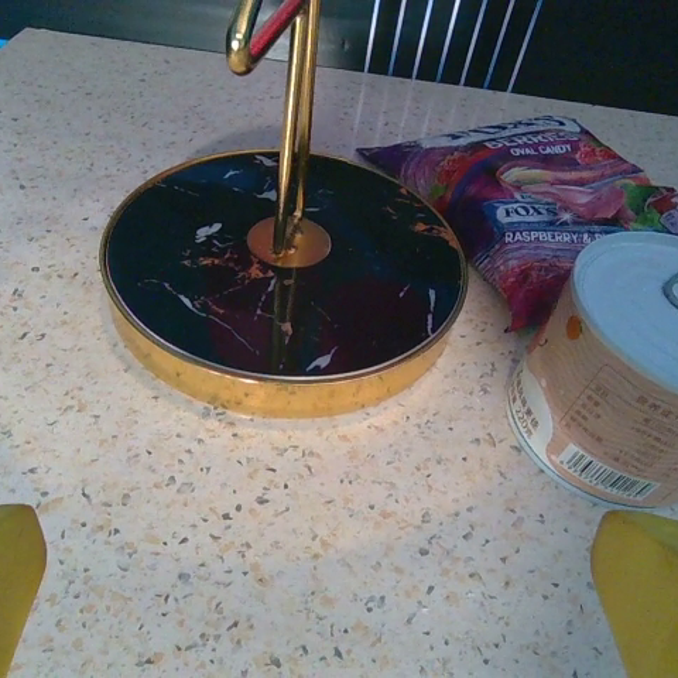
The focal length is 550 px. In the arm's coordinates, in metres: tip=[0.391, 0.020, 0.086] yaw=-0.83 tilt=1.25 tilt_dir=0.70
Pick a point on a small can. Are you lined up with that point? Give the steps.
Small can: pixel (633, 403)
Going straight down, the gripper lands at: (284, 661)
Error right in the image: about 0.095 m
Error up in the image: about 0.057 m
Image right, in the arm's axes = (cos(yaw), sin(yaw)) = (cos(-0.83), sin(-0.83)) = (0.675, -0.738)
Image up, in the arm's axes = (-sin(yaw), cos(yaw)) = (0.738, 0.675)
Move = error right * image right + error up * image up = 0.095 * (0.675, -0.738) + 0.057 * (0.738, 0.675) = (0.106, -0.032) m
Target = tip + move = (0.391, 0.020) + (0.106, -0.032) = (0.497, -0.012) m
Length of the move = sqrt(0.106^2 + (-0.032)^2) = 0.111 m
Lined up (within 0.02 m)? 0.111 >= 0.02, so no
